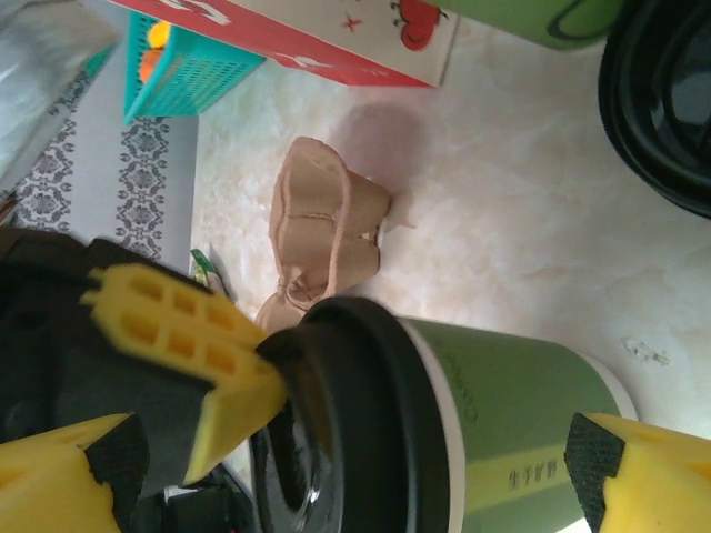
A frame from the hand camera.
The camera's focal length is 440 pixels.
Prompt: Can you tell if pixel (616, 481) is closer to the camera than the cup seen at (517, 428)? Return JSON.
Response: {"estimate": true}

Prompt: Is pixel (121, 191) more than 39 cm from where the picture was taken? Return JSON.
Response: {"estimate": true}

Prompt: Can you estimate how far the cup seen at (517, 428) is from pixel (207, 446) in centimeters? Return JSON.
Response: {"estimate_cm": 8.4}

